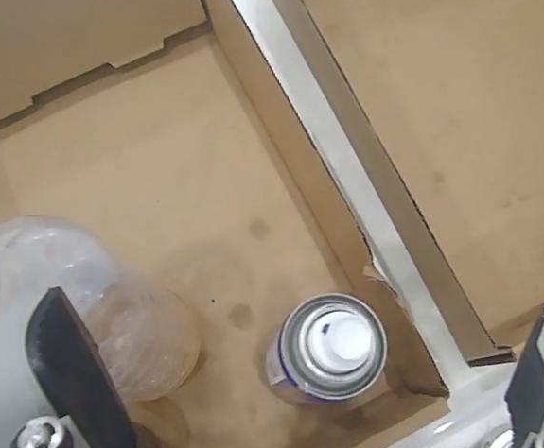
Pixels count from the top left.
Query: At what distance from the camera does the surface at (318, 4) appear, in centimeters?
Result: 34.8 cm
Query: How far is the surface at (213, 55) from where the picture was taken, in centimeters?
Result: 33.7 cm
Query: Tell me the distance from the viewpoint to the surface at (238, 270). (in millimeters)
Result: 287 mm
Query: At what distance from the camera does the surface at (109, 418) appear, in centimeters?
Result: 10.9 cm
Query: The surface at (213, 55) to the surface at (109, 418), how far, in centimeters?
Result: 28.1 cm
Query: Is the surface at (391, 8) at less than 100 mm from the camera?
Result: No
